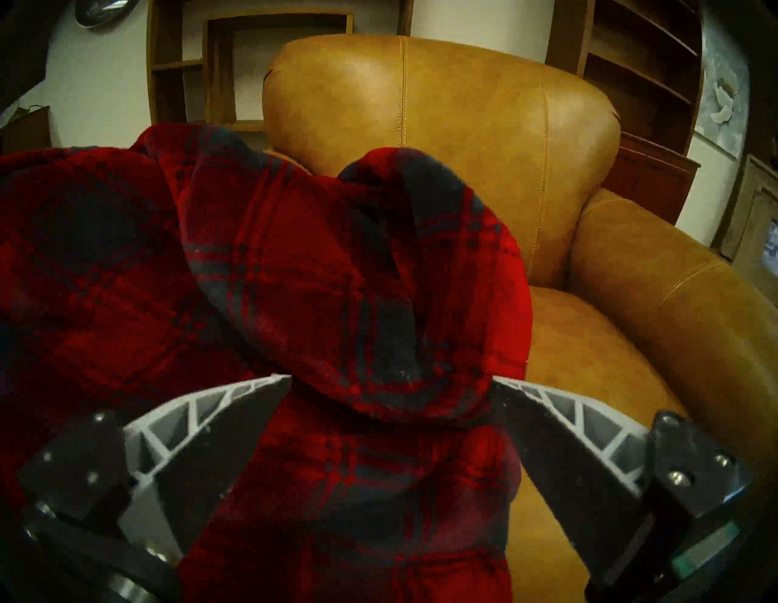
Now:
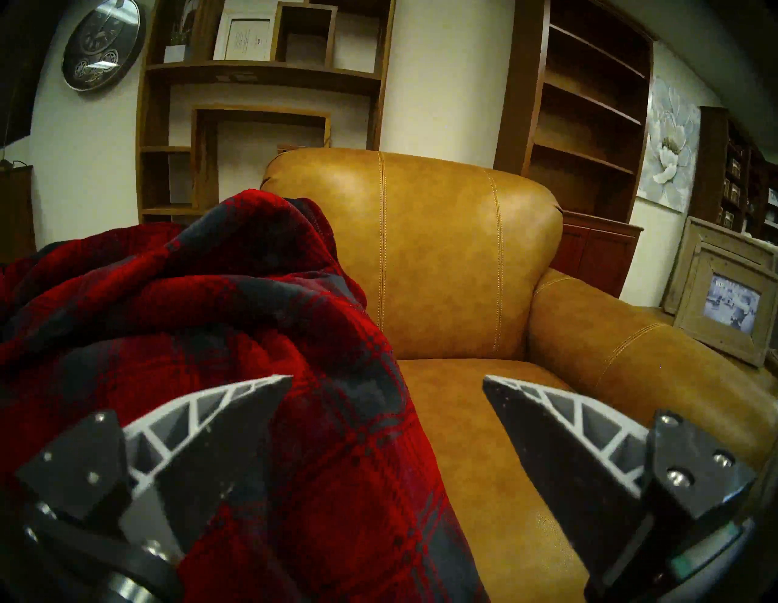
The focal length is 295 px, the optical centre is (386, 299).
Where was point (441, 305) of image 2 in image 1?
hidden
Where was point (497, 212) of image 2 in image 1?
[545, 110]
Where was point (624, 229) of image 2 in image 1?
[681, 162]
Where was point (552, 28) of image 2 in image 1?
out of view
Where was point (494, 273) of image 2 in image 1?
[536, 183]
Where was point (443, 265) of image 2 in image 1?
[475, 170]
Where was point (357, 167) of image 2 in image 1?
[374, 51]
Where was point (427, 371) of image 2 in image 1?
hidden
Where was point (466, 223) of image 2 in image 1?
[506, 120]
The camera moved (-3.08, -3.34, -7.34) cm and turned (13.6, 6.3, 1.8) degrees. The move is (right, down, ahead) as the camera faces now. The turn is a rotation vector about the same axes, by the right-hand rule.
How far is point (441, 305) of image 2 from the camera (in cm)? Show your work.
Same point in image 1: hidden, so can't triangulate
Depth ~ 65.3 cm
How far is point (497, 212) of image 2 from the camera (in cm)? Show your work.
Same point in image 1: (545, 110)
Lens distortion: too large to triangulate
Depth ~ 69.9 cm
